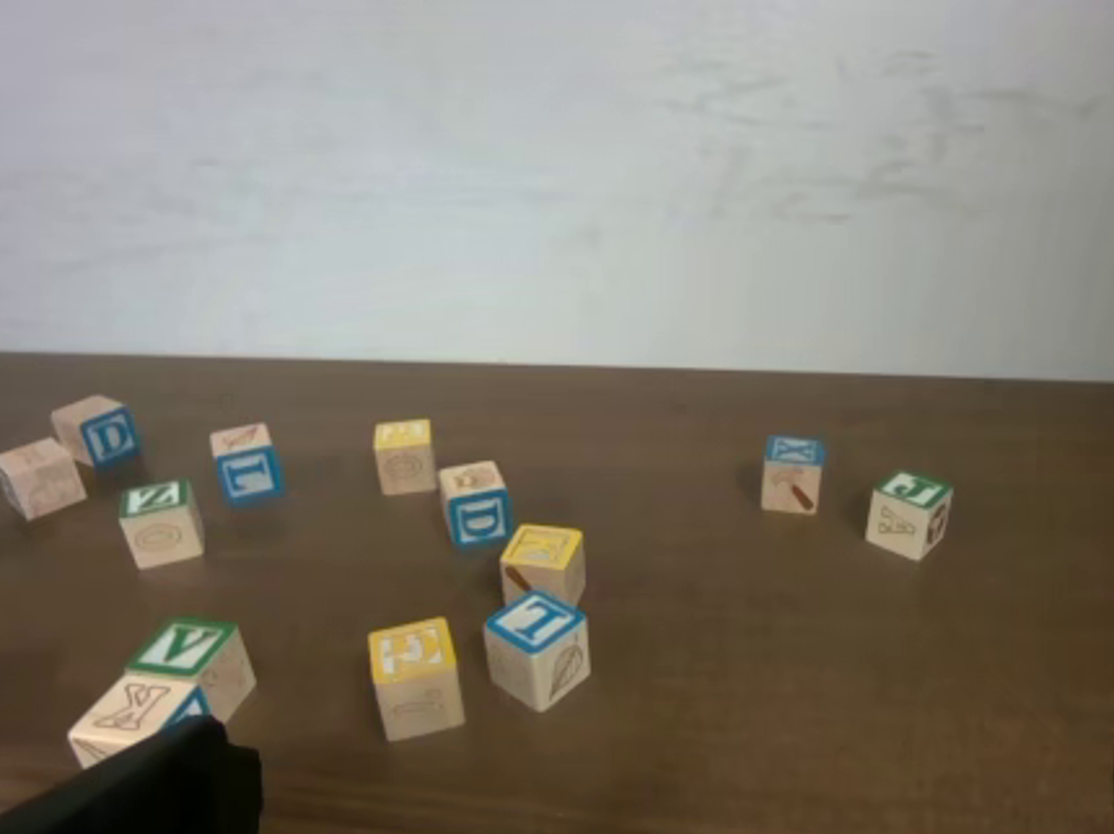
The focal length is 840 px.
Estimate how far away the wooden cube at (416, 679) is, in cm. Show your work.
Physical size ≈ 4.3 cm
Opposite edges: (405, 624), (427, 733)
Size in the image = sqrt((427 - 405)^2 + (733 - 624)^2) = 111 px
Depth = focal length * physical size / size in the image = 840 * 4.3 / 111 = 32.5 cm
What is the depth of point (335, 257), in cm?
62.1
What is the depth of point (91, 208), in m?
0.61
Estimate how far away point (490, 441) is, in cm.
54.3
